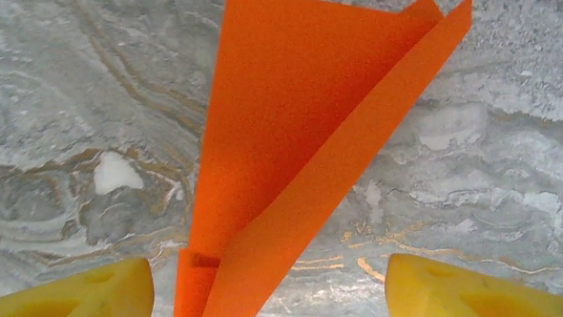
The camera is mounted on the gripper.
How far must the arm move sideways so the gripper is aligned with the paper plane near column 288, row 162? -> For the paper plane near column 288, row 162: 0.8 centimeters to the right.
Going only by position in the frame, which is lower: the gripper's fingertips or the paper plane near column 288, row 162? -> The gripper's fingertips are lower in the frame.
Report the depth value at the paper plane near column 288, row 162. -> About 14.4 centimeters from the camera.
